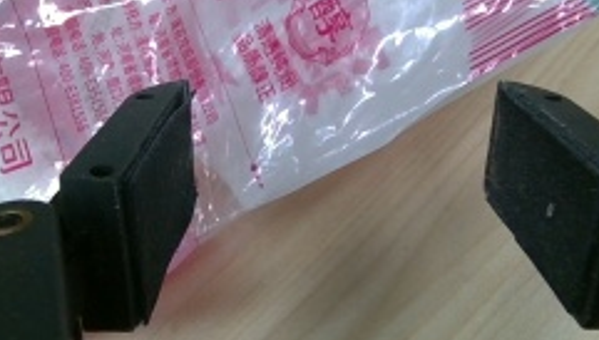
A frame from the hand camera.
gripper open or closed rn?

Open, jaws wide apart

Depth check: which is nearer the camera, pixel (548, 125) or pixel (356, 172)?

pixel (548, 125)

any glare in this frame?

Yes, there are bright reflections on the shiny plastic.

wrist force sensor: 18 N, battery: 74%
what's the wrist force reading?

18 N

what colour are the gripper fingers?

Black

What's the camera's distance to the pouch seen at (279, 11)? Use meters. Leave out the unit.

0.13

